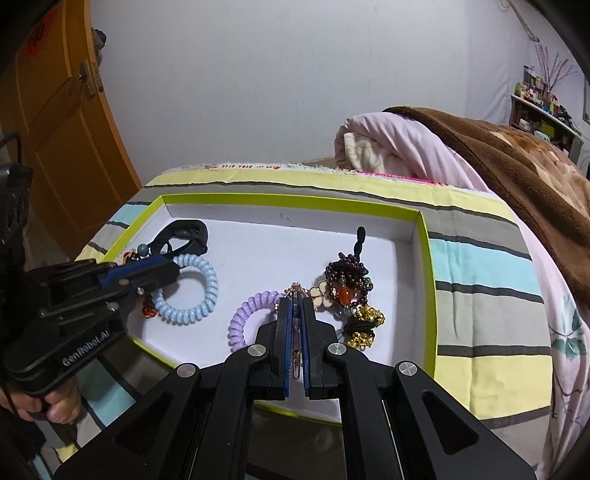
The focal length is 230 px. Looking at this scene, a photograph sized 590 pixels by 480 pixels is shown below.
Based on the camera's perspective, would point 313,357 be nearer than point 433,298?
Yes

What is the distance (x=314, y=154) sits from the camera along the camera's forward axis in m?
1.19

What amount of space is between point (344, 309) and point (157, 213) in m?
0.23

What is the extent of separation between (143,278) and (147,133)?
1226 millimetres

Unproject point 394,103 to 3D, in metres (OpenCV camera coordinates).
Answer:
(0.575, -0.821, 1.002)

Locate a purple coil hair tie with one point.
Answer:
(240, 317)

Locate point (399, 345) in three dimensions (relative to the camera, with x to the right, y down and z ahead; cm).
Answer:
(6.6, 6.0, 12.1)

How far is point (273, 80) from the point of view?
87.2cm

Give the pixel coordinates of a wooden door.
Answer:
(66, 129)

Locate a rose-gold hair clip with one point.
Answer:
(295, 332)

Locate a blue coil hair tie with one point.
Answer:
(207, 295)

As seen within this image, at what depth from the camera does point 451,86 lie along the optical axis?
2.940ft

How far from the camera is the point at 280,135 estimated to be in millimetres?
1089

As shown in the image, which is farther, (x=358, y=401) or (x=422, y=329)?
(x=422, y=329)

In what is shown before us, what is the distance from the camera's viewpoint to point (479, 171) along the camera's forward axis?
0.30 metres

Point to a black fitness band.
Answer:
[184, 232]

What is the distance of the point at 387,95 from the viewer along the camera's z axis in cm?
96.8

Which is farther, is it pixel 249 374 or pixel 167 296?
pixel 167 296

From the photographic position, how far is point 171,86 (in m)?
0.78

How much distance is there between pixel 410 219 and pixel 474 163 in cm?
32.2

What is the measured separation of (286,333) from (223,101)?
1.16m

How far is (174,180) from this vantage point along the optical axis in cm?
33.9

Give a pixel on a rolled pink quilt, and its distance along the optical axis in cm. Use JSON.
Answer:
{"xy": [398, 147], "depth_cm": 38.8}
